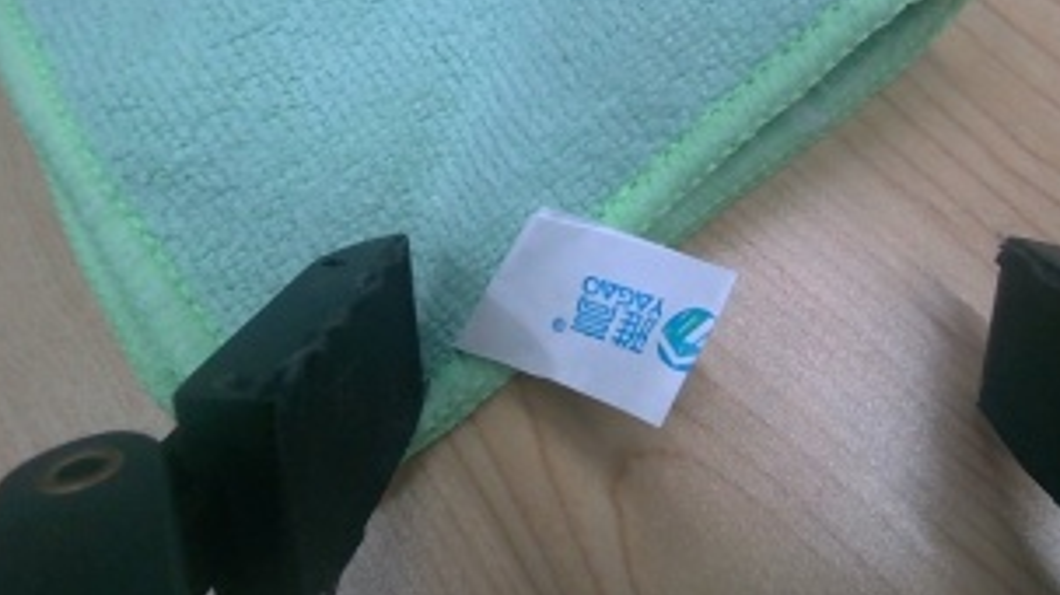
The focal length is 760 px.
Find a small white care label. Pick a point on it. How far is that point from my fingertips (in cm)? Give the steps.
Where the fingertips would meet: at (695, 281), depth ≈ 11.2 cm
Small white care label: at (596, 309), depth ≈ 8.7 cm
Ahead = object depth - fingertip depth = 8.7 - 11.2 = -2.5 cm
Right of the fingertips ≈ -1.3 cm
Down from the fingertips ≈ 0.2 cm
Distance = sqrt(ahead^2 + right^2 + down^2) = sqrt((-2.5)^2 + (-1.3)^2 + 0.2^2) = 2.8 cm
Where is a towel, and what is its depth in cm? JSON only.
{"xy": [421, 26], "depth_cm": 10.4}
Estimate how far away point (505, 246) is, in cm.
9.2
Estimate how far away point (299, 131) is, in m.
0.100
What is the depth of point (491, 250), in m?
0.092
